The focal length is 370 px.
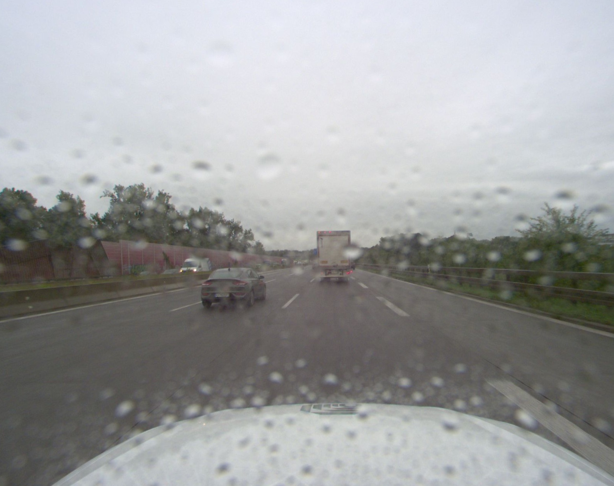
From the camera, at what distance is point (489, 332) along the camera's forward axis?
24.9ft

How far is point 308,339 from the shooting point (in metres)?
7.52

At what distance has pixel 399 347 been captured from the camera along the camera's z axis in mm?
6553

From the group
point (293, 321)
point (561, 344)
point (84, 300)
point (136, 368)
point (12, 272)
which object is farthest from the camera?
point (12, 272)

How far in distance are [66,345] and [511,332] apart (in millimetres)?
9077

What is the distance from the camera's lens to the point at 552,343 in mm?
6515

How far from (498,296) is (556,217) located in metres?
9.63

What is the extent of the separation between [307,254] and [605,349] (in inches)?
890

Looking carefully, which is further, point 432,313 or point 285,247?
point 285,247

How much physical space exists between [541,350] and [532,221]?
18163mm

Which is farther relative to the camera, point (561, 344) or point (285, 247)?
point (285, 247)

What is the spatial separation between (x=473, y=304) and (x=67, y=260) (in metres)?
48.7

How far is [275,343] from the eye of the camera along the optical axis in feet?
23.4

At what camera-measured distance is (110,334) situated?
863 cm

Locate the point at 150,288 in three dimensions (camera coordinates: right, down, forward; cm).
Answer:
(-879, 260, 2176)

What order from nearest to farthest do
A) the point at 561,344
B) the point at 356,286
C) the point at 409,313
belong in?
the point at 561,344 < the point at 409,313 < the point at 356,286

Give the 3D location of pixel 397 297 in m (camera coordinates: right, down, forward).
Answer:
(3.99, 2.34, 16.03)

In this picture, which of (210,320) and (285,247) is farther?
(285,247)

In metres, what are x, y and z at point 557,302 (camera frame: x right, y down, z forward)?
(7.17, 1.66, 10.22)

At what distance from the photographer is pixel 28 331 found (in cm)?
958

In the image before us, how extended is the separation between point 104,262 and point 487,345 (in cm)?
5697

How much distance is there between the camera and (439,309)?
38.0ft

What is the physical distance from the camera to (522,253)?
1996 centimetres
